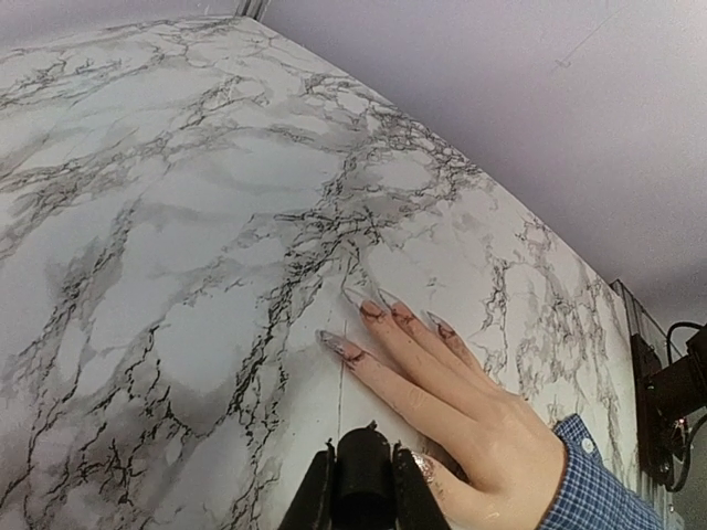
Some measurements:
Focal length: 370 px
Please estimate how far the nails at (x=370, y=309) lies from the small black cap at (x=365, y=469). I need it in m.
0.118 metres.
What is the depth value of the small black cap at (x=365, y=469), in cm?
8.0 centimetres.
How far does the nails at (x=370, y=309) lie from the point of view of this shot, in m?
0.195 metres.
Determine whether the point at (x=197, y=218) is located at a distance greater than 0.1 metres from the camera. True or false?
True.
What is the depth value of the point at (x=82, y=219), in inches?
6.4 inches.
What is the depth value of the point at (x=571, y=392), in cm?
26.0 centimetres.
